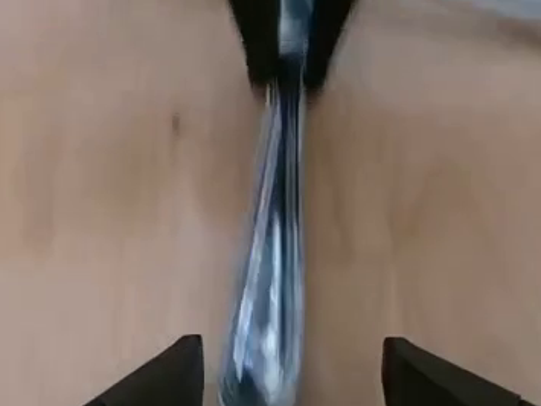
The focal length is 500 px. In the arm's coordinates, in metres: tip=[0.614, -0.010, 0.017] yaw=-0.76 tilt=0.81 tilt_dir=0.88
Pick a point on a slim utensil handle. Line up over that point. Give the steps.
Slim utensil handle: at (268, 283)
Going straight down, the gripper lands at: (302, 368)
Offset right in the picture: about -0.007 m
Offset up in the picture: about 0.022 m
Picture right, in the arm's axes = (cos(yaw), sin(yaw)) = (cos(-0.76), sin(-0.76)) = (0.725, -0.689)
Picture up, in the arm's axes = (-sin(yaw), cos(yaw)) = (0.689, 0.725)
Move = offset right * picture right + offset up * picture up = -0.007 * (0.725, -0.689) + 0.022 * (0.689, 0.725) = (0.010, 0.021) m
Goal = tip + move = (0.614, -0.010) + (0.010, 0.021) = (0.624, 0.011) m
Length of the move = sqrt(0.010^2 + 0.021^2) = 0.023 m
Lined up to begin with (within 0.02 m)? 0.023 >= 0.02, so no
